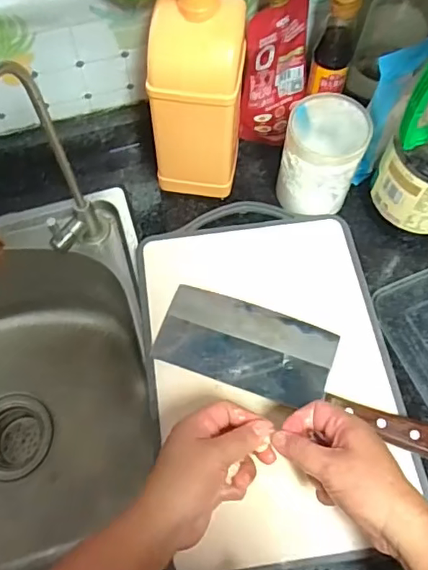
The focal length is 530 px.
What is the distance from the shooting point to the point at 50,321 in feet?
2.500

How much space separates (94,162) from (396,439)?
46.6cm

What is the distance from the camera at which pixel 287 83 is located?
1.996ft

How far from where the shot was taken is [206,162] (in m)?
0.566

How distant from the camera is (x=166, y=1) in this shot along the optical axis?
18.20 inches

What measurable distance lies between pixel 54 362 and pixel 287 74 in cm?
48.1

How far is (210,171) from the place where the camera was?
0.578m

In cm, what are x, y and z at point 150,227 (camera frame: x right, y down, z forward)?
(-7.6, -6.9, 62.4)

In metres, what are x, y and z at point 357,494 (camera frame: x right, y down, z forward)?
(0.100, 0.146, 0.382)

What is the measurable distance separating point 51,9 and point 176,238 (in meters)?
0.264

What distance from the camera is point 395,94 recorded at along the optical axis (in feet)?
1.788

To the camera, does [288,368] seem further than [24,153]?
No

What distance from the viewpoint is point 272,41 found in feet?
1.785

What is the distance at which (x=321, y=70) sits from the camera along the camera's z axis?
61.0cm

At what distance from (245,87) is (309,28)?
0.108m

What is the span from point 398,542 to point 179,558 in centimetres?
18.8

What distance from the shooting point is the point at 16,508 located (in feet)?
2.252

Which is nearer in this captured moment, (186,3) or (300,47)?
(186,3)

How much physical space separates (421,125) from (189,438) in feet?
1.192

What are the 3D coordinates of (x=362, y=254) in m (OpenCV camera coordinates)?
(0.169, -0.036, 0.608)

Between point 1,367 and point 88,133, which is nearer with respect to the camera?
point 88,133

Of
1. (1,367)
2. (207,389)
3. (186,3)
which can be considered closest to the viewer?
(186,3)

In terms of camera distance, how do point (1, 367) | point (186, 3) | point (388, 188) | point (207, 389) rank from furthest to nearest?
point (1, 367)
point (388, 188)
point (207, 389)
point (186, 3)
